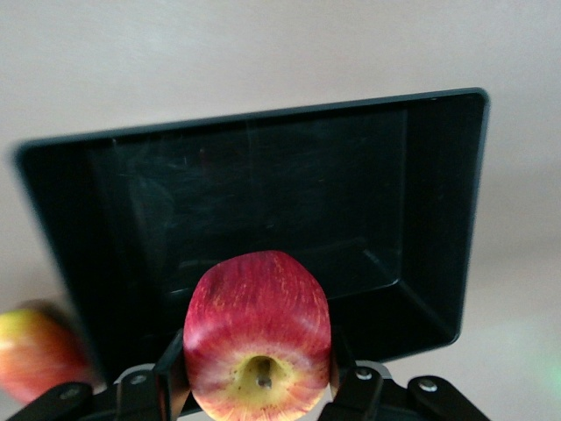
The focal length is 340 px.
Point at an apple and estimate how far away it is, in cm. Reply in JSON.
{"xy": [258, 329], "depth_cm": 11.9}
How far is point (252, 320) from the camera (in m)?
0.12
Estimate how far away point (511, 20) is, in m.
0.34
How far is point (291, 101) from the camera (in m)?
0.32
